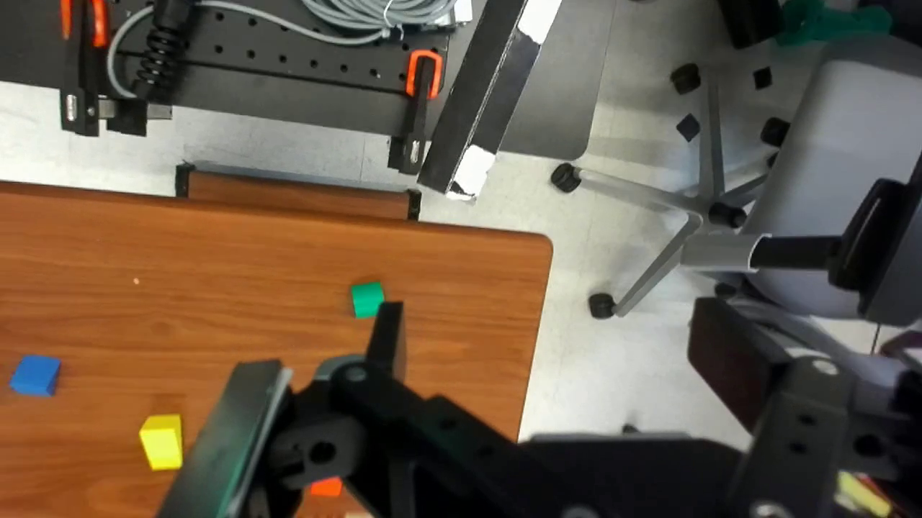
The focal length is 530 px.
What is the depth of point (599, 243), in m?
1.392
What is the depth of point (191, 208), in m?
0.477
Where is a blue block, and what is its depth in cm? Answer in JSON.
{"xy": [33, 380], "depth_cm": 47.3}
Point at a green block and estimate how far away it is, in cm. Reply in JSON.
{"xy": [366, 292], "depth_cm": 51.7}
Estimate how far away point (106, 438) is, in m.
0.518
